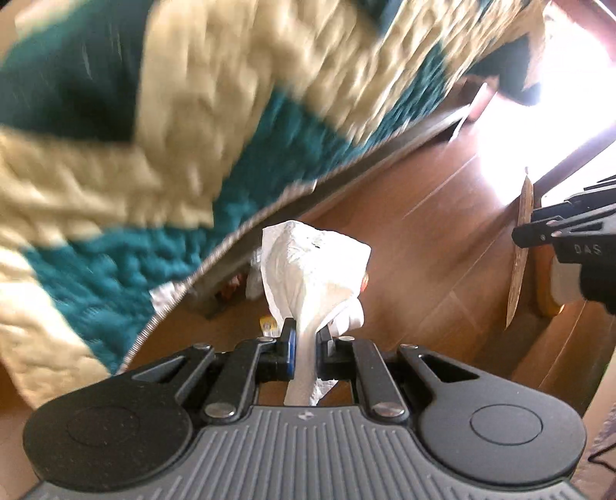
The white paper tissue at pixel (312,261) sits 15.7 centimeters from the camera.
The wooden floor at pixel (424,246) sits 44.9 centimeters from the camera.
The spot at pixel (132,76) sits 7.1 centimeters from the camera.
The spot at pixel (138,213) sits 13.3 centimeters from the camera.
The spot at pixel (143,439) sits 4.4 centimeters from the camera.
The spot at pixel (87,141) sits 7.7 centimeters from the camera.
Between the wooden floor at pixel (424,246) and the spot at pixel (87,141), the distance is 46.4 centimeters.
